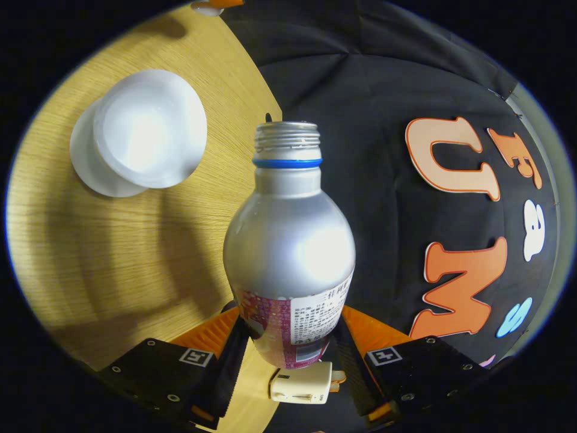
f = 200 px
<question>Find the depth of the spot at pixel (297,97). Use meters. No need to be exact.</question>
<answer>0.52m</answer>
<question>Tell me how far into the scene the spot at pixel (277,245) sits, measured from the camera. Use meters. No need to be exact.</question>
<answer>0.07m</answer>
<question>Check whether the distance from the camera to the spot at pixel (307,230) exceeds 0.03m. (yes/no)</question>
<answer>yes</answer>
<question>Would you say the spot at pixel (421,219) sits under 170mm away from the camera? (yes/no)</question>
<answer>no</answer>
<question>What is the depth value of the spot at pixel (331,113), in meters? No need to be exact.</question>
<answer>0.49m</answer>
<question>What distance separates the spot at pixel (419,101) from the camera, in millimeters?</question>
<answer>390mm</answer>
